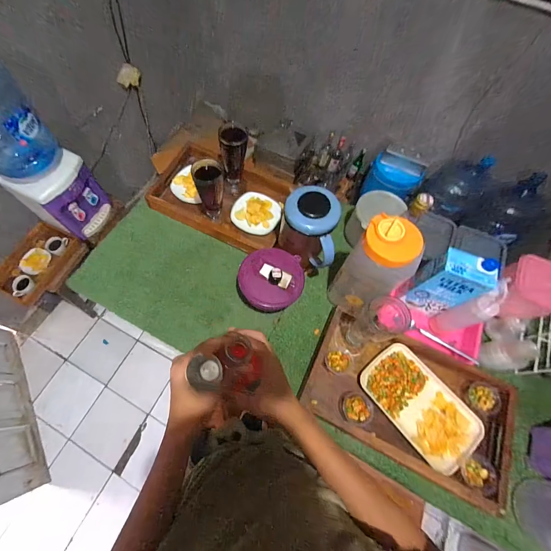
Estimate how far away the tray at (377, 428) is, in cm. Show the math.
Endpoints: (312, 360), (511, 454)
Physical span ≈ 47.3 cm
Span in the image = √((511 - 312)² + (454 - 360)²) = 220 px
Focal length ≈ 270 px
Distance = focal length · physical span / span in the image = 270 · 47.3 / 220 = 58.0 cm
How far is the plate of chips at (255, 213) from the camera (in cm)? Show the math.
Endpoints: (229, 214), (281, 214)
Physical span ≈ 15.3 cm
Span in the image = 281 - 229 = 52 px
Distance = focal length · physical span / span in the image = 270 · 15.3 / 52 = 79.4 cm
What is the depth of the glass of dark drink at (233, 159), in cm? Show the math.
Endpoints: (239, 126), (230, 193)
Physical span ≈ 19.3 cm
Span in the image = √((239 - 230)² + (193 - 126)²) = 68 px
Distance = focal length · physical span / span in the image = 270 · 19.3 / 68 = 76.6 cm
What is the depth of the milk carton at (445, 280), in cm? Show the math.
Endpoints: (404, 301), (496, 259)
Physical span ≈ 22.4 cm
Span in the image = √((496 - 404)² + (301 - 259)²) = 101 px
Distance = focal length · physical span / span in the image = 270 · 22.4 / 101 = 59.9 cm
